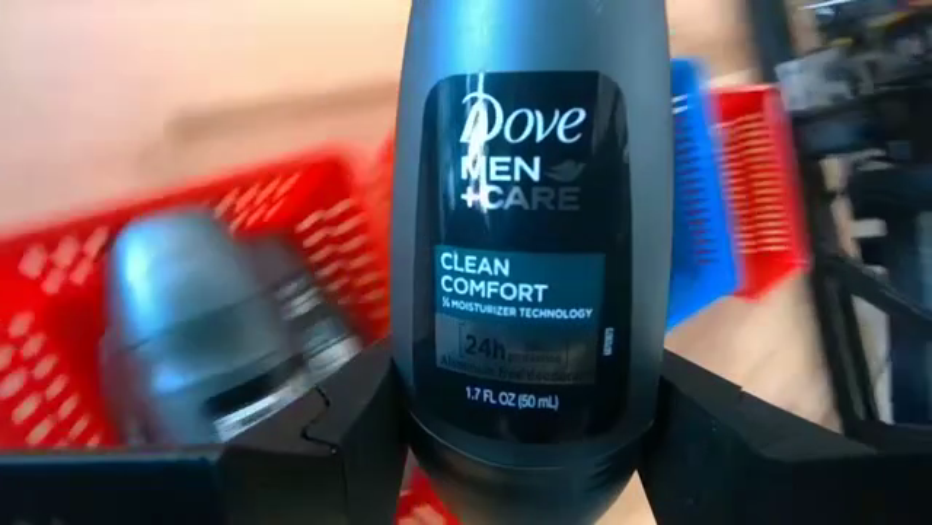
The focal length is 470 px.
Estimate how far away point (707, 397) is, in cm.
7.2
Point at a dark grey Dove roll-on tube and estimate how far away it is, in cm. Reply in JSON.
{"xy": [532, 216], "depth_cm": 7.0}
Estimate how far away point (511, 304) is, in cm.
7.3
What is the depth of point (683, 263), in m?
0.359
